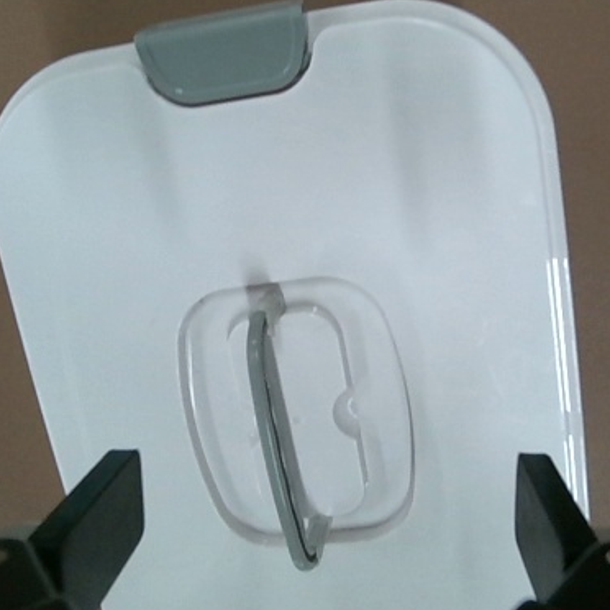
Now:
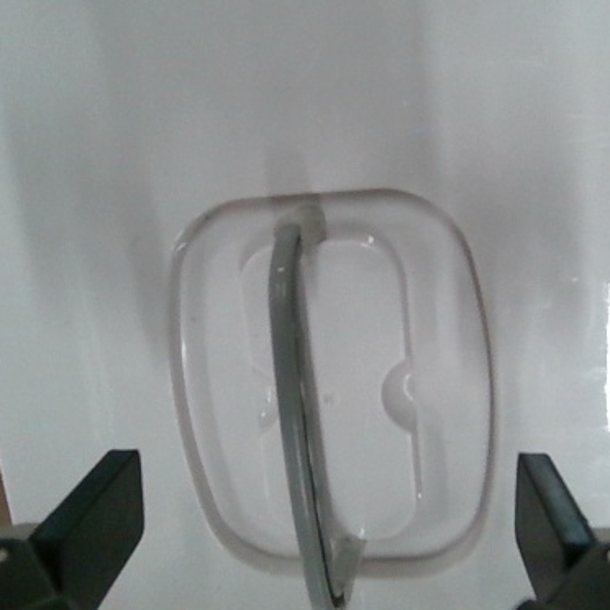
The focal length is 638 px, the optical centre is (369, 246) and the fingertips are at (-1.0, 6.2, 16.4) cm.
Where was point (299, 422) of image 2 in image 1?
[273, 437]
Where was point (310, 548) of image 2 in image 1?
[287, 523]
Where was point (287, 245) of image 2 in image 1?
[258, 324]
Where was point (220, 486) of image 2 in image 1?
[225, 487]
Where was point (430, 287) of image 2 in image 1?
[360, 340]
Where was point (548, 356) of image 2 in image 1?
[443, 382]
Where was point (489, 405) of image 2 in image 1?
[409, 418]
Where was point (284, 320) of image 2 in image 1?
[257, 372]
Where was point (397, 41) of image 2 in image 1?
[321, 181]
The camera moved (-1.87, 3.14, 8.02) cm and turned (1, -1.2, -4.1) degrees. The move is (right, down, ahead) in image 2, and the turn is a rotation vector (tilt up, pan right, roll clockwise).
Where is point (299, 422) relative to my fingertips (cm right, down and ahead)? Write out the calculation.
Same point in image 1: (273, 437)
Lens distortion: small
Corrected for the turn = (273, 437) rotated by (-1, 1.2, 4.1) degrees = (272, 442)
Parallax in x = 272 − 299 = -27 px
Pixels from centre = 272 − 369 = -97 px
Depth = (focal length × move right − pixels from centre × move ahead) / parallax = (638 × (-1.87) − (-97) × 8.02) / (-27) = (-1193.06 − (-777.94)) / (-27) = -415.12 / (-27) = 15.4 cm
Right of the camera = (x − centre x) × depth / focal length = (299 − 369) × 15.4 / 638 = -1.7 cm
Down from the camera = (y − centre y) × depth / focal length = (422 − 246) × 15.4 / 638 = 4.2 cm
From the fingertips = (right, down, depth) − fingertips = (-1.7, 4.2, 15.4) − (-1.0, 6.2, 16.4) = (-0.7, -2.0, -1.0) cm
Is that point where the fingertips would close? no
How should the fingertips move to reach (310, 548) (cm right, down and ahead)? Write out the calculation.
Same point in image 1: (287, 523)
Lens distortion: small
Corrected for the turn = (287, 523) rotated by (-1, 1.2, 4.1) degrees = (280, 529)
Parallax in x = 280 − 310 = -30 px
Pixels from centre = 280 − 369 = -89 px
Depth = (focal length × move right − pixels from centre × move ahead) / parallax = (638 × (-1.87) − (-89) × 8.02) / (-30) = (-1193.06 − (-713.78)) / (-30) = -479.28 / (-30) = 16.0 cm
Right of the camera = (x − centre x) × depth / focal length = (310 − 369) × 16.0 / 638 = -1.5 cm
Down from the camera = (y − centre y) × depth / focal length = (548 − 246) × 16.0 / 638 = 7.6 cm
From the fingertips = (right, down, depth) − fingertips = (-1.5, 7.6, 16.0) − (-1.0, 6.2, 16.4) = (-0.5, 1.4, -0.4) cm
Is that point where the fingertips would close? maybe
